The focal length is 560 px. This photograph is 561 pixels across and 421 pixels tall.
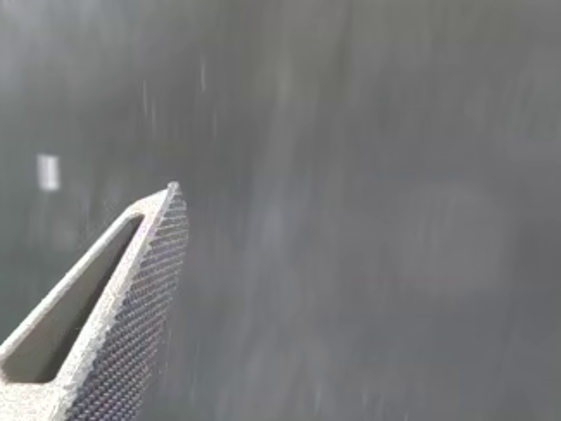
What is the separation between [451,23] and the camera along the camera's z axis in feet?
1.221

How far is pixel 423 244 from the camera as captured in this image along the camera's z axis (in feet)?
1.070

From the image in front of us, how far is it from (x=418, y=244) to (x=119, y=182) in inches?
7.54

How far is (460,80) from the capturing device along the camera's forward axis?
35.8cm

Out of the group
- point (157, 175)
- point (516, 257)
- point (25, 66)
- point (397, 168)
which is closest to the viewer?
point (516, 257)

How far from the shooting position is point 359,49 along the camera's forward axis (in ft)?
1.234

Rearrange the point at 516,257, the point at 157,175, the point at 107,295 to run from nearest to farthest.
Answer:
1. the point at 107,295
2. the point at 516,257
3. the point at 157,175

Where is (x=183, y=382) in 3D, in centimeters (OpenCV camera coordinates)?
(-5.4, 9.8, 32.2)

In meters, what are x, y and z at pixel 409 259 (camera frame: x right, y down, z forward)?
(0.077, 0.029, 0.324)

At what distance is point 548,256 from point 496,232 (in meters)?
0.033

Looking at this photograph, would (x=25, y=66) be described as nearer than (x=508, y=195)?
No

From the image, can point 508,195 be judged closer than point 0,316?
Yes

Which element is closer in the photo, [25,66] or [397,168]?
[397,168]

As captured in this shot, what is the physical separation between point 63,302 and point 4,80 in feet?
1.179

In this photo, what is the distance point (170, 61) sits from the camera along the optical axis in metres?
0.395

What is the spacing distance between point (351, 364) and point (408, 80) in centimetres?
18.5

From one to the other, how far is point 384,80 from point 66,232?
22.3 centimetres

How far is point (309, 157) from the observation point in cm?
35.6

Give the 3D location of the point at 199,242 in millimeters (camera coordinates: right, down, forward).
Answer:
(-48, 20, 349)

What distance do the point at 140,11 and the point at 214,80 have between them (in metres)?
0.080

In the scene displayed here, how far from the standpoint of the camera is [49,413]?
0.080 meters

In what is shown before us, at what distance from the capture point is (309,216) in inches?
13.51

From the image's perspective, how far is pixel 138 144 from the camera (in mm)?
378
